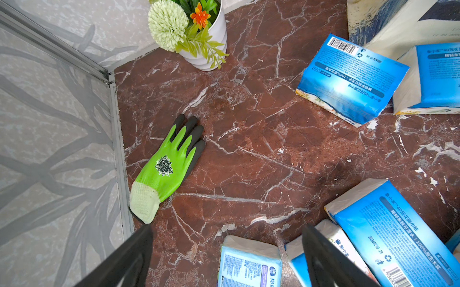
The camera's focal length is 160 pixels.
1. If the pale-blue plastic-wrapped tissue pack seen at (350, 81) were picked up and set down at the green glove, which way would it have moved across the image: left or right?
left
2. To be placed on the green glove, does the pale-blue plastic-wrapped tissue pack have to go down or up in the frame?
down
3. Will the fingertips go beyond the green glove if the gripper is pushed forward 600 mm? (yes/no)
yes
